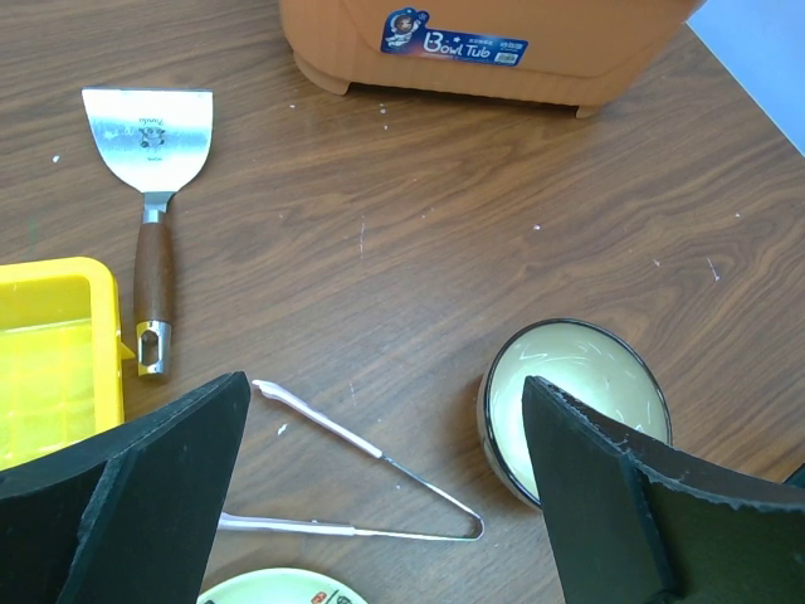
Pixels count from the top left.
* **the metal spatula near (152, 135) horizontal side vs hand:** left
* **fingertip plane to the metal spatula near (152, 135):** 0.268 m
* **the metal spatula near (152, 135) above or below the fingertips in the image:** above
